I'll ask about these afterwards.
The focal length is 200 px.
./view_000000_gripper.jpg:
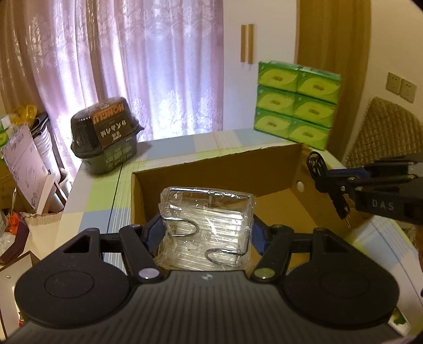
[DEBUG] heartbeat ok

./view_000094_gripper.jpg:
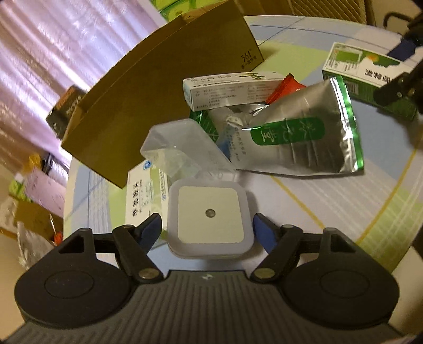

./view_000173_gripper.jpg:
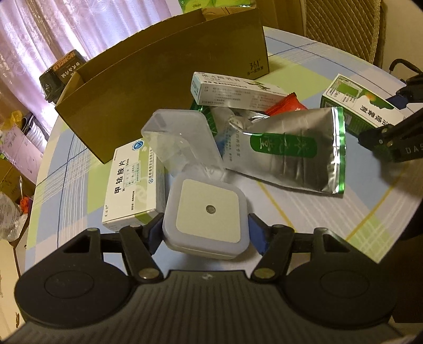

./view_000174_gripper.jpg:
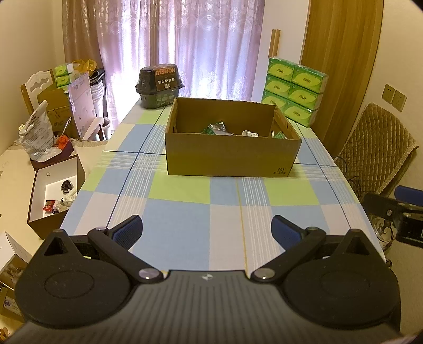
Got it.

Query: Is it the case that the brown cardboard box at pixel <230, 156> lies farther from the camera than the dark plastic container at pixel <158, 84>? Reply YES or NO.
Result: NO
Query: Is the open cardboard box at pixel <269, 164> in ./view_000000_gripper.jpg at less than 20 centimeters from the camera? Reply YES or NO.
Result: NO
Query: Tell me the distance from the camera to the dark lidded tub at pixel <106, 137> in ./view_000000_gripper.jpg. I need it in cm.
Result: 49.2 centimeters
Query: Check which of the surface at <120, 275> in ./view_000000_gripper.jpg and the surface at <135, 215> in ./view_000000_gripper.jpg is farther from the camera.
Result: the surface at <135, 215> in ./view_000000_gripper.jpg
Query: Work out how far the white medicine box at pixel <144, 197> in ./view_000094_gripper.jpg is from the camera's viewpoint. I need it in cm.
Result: 25.3 centimeters
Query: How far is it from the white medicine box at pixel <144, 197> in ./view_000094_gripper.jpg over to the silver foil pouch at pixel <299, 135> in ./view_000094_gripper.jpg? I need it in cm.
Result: 20.3 centimeters
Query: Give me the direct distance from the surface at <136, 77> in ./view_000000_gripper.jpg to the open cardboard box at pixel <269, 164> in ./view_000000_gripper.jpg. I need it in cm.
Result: 96.2 centimeters
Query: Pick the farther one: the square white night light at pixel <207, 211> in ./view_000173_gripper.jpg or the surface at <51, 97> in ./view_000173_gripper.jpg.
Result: the surface at <51, 97> in ./view_000173_gripper.jpg
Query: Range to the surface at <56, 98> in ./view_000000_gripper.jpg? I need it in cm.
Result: 109.9 centimeters
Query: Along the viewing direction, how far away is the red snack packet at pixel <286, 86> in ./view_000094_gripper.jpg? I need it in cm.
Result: 22.8 centimeters
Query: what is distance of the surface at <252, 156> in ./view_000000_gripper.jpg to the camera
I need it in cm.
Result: 39.2 centimeters
